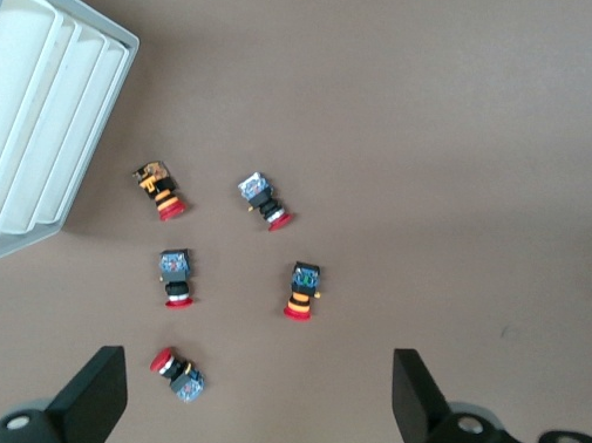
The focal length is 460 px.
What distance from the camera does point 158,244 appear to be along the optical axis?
0.631 m

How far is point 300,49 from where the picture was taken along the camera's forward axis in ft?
1.919

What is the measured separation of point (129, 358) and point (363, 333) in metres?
0.342

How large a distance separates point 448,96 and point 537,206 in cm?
20.0

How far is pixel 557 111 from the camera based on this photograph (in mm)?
609

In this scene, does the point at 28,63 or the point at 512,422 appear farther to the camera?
the point at 512,422

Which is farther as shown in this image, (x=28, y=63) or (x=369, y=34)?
(x=369, y=34)

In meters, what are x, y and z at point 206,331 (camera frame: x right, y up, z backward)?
(-0.128, -0.157, -0.657)

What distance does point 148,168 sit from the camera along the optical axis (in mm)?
581

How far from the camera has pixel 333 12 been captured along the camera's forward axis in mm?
577

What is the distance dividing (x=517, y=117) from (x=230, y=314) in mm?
480

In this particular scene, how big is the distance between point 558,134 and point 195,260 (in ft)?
1.730

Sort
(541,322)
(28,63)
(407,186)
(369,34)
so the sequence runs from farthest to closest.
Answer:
(541,322) > (407,186) > (369,34) > (28,63)

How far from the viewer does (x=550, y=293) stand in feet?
2.159

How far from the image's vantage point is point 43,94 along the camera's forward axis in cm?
43.6

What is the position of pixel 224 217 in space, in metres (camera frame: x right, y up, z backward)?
(-0.099, 0.006, -0.626)

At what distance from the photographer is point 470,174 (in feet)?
2.042

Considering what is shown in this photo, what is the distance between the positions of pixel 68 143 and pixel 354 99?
36.5 centimetres

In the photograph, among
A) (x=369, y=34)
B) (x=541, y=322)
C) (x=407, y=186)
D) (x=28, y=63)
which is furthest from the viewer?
(x=541, y=322)

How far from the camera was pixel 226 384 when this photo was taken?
0.674 metres

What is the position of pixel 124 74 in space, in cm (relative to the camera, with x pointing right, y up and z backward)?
(-22.5, 19.3, -58.2)

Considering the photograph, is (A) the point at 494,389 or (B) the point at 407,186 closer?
(B) the point at 407,186

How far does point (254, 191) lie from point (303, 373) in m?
0.280
